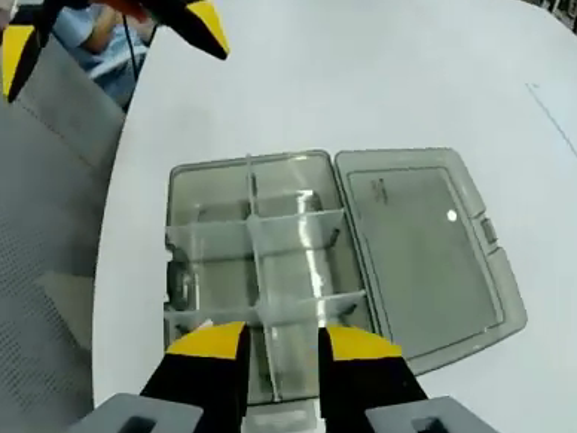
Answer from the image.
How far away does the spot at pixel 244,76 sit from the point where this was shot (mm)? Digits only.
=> 337
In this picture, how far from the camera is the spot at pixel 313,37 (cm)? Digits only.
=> 38.4
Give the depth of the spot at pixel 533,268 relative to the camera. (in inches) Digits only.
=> 8.5
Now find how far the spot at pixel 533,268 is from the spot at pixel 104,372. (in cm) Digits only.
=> 35.6
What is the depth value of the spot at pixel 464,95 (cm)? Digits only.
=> 32.9
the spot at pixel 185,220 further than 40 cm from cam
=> no
